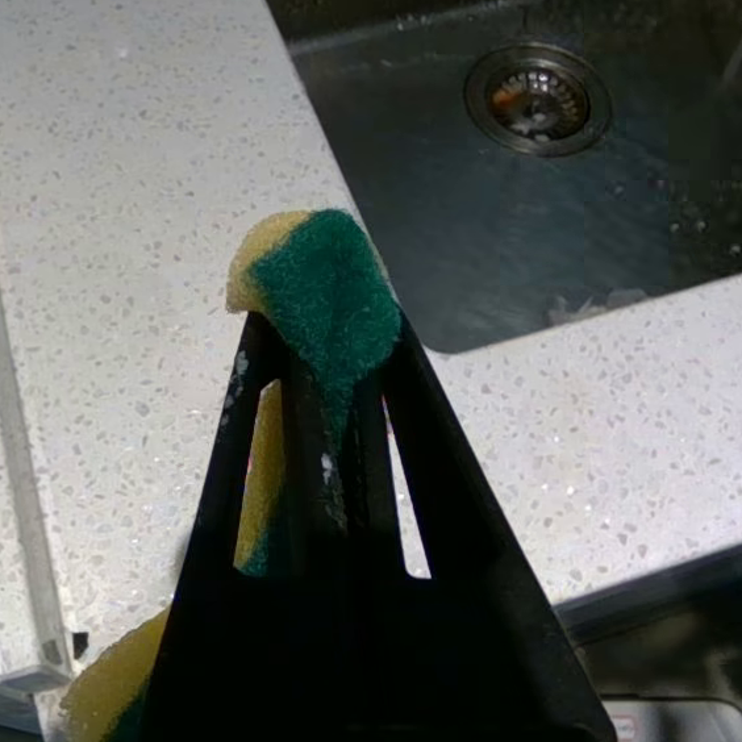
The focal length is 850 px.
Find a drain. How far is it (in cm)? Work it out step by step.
Location: (537, 99)
Endpoints: (465, 82), (609, 116)
Apparent size = sqrt((609 - 465)**2 + (116 - 82)**2) = 148 px
True size ~ 12.1 cm
Distance from the camera = focal length * true size / apparent size = 850 * 12.1 / 148 = 69.5 cm
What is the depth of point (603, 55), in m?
0.727
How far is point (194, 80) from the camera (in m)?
0.415
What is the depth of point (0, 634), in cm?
25.7
